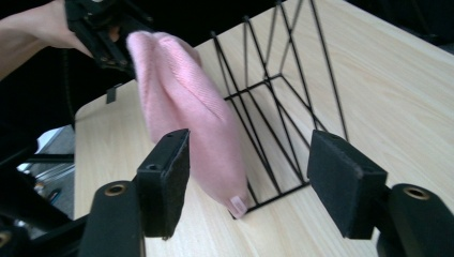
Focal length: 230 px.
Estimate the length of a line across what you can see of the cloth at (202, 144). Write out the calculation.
True span ≈ 21.7 cm
Opposite edges: (137, 32), (243, 214)
Apparent span = √((243 - 137)² + (214 - 32)²) = 211 px
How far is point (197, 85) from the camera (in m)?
0.187
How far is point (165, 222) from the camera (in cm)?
7.4
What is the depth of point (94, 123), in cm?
45.3
